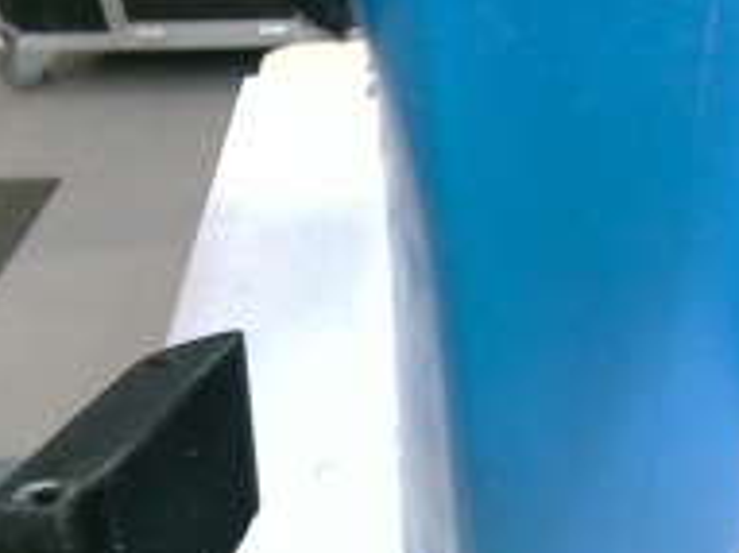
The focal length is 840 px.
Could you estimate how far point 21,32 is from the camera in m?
2.195

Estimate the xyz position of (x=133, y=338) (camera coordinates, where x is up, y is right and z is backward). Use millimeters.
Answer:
(-99, -358, -1367)

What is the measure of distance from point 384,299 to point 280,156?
0.122 meters

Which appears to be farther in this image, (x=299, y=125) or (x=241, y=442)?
(x=299, y=125)

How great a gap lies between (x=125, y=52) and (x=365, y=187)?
82.70 inches

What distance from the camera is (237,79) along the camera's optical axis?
6.970 feet

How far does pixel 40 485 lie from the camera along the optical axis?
72mm

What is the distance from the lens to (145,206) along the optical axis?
1.688 m

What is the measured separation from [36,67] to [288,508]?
7.219 feet

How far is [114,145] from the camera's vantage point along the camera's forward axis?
74.86 inches

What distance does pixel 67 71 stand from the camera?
7.336 feet

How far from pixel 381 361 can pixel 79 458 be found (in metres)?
0.218

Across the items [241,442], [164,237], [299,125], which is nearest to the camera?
[241,442]

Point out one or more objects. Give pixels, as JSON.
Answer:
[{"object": "bottle", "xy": [597, 291]}]

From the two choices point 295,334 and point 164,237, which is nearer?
point 295,334

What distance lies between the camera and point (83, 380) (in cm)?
129.6

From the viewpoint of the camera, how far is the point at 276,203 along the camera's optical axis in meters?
0.378

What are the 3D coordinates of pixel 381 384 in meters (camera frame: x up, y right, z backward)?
(-0.037, 0.005, -0.282)
